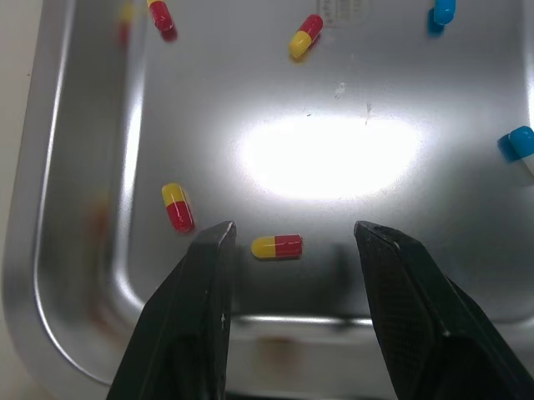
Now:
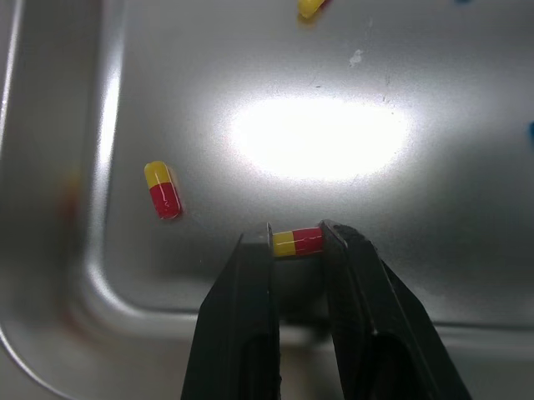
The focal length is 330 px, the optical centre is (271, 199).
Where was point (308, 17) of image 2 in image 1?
[298, 57]
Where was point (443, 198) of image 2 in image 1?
[422, 208]
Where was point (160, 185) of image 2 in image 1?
[175, 203]
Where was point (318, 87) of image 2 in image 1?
[308, 115]
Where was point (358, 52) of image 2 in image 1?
[342, 85]
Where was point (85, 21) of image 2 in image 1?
[114, 70]
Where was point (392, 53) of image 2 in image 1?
[372, 84]
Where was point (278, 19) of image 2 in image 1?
[273, 60]
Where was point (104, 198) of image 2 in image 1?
[129, 216]
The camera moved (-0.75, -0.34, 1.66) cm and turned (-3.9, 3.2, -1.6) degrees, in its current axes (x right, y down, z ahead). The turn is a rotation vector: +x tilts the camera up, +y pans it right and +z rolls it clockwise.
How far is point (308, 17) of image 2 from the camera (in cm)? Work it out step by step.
In image 1: (298, 57)
Lens distortion: small
Corrected for the turn = (298, 57) rotated by (3.9, -3.2, 1.6) degrees = (284, 31)
Shift in x = 284 - 308 = -24 px
Pixels from centre = 284 - 271 = 13 px
Depth = (focal length * move right - pixels from centre * move ahead) / shift = (330 * (-0.75) - 13 * 1.66) / (-24) = (-247.5 - 21.58) / (-24) = -269.08 / (-24) = 11.2 cm
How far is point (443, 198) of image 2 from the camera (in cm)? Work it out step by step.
In image 1: (422, 208)
Lens distortion: small
Corrected for the turn = (422, 208) rotated by (3.9, -3.2, 1.6) degrees = (400, 189)
Shift in x = 400 - 443 = -43 px
Pixels from centre = 400 - 271 = 129 px
Depth = (focal length * move right - pixels from centre * move ahead) / shift = (330 * (-0.75) - 129 * 1.66) / (-43) = (-247.5 - 214.14) / (-43) = -461.64 / (-43) = 10.7 cm
